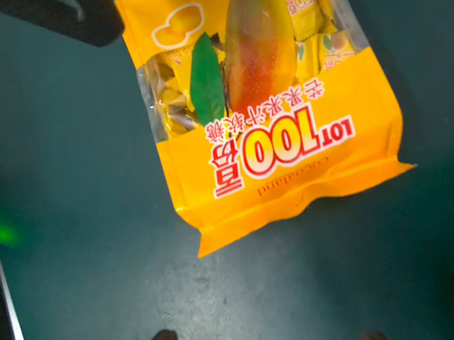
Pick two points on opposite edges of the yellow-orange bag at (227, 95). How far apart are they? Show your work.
Actual span ~ 13.8 cm
Edges: (151, 127), (366, 39)
Apparent span = sqrt((366 - 151)**2 + (127 - 39)**2) = 232 px
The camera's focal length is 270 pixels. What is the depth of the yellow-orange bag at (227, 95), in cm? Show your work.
Depth = focal length * actual span / apparent span = 270 * 13.8 / 232 = 16.1 cm
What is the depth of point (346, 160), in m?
0.159
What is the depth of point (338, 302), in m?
0.190
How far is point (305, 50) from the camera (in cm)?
16.3
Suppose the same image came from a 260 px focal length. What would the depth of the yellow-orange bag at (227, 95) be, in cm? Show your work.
Depth = focal length * actual span / apparent span = 260 * 13.8 / 232 = 15.5 cm
